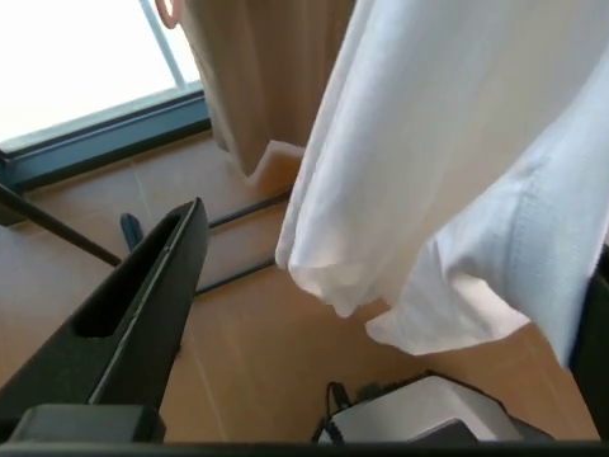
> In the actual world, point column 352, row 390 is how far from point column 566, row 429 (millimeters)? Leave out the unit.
556
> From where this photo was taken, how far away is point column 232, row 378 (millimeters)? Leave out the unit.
1030
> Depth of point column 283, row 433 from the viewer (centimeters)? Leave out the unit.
99.0
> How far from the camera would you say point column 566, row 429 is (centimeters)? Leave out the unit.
99.7
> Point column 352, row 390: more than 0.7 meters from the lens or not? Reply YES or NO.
YES
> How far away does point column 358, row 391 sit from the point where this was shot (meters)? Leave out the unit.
1.020
